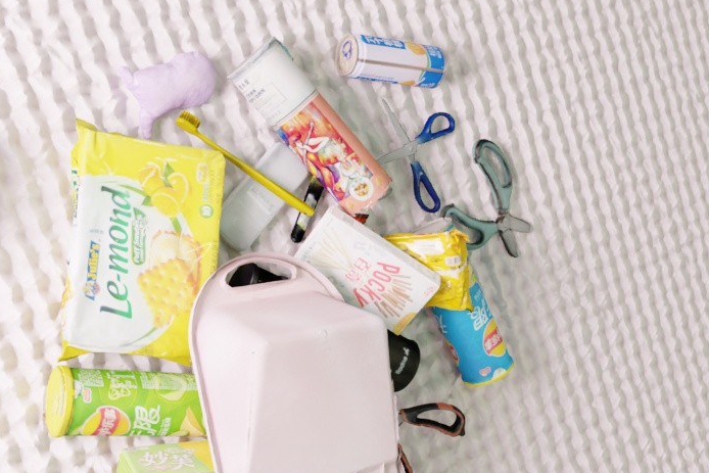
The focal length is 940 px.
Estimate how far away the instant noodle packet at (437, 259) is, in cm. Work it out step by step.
Opposite edges: (384, 237), (466, 237)
Real size across the line of sight ≈ 9.9 cm
Size in the image = 466 - 384 = 82 px
Distance from the camera = focal length · real size / size in the image = 940 · 9.9 / 82 = 113.5 cm
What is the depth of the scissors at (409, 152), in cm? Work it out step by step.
Opposite edges: (432, 113), (433, 214)
Real size across the line of sight ≈ 12.7 cm
Size in the image = √((433 - 432)² + (214 - 113)²) = 101 px
Distance from the camera = focal length · real size / size in the image = 940 · 12.7 / 101 = 118.2 cm
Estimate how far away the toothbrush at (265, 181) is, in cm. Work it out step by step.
Opposite edges: (178, 115), (312, 215)
Real size across the line of sight ≈ 18.6 cm
Size in the image = √((312 - 178)² + (215 - 115)²) = 167 px
Distance from the camera = focal length · real size / size in the image = 940 · 18.6 / 167 = 104.7 cm
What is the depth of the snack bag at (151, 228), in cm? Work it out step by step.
Opposite edges: (148, 140), (137, 354)
Real size across the line of sight ≈ 22.3 cm
Size in the image = √((148 - 137)² + (354 - 140)²) = 214 px
Distance from the camera = focal length · real size / size in the image = 940 · 22.3 / 214 = 98.0 cm
